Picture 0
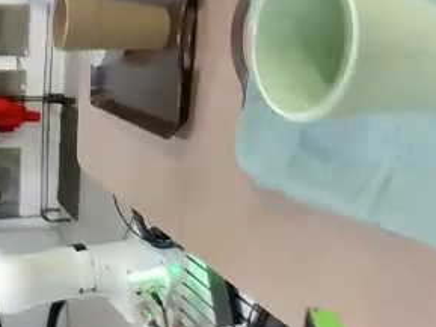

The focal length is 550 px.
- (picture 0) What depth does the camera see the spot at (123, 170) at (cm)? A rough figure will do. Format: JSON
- {"value_cm": 97}
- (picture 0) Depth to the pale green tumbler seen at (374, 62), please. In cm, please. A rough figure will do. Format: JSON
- {"value_cm": 26}
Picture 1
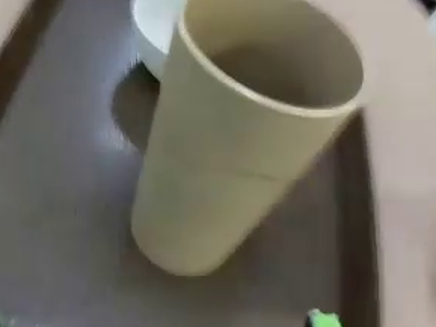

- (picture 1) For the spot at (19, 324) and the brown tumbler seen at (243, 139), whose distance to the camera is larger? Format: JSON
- {"value": "spot at (19, 324)"}
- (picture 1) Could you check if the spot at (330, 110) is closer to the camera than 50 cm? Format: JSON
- {"value": true}
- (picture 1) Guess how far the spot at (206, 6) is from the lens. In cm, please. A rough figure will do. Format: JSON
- {"value_cm": 24}
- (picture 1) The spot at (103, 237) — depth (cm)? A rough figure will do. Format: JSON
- {"value_cm": 32}
